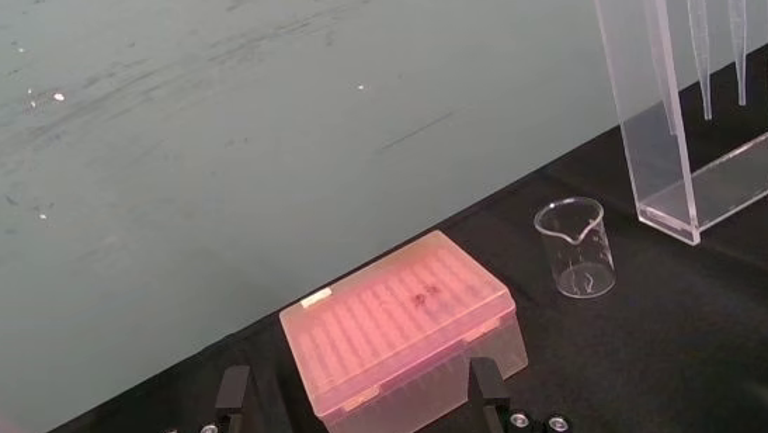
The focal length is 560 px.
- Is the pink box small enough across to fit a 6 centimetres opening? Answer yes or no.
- no
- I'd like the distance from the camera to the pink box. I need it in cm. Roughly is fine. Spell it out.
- thirty-one centimetres
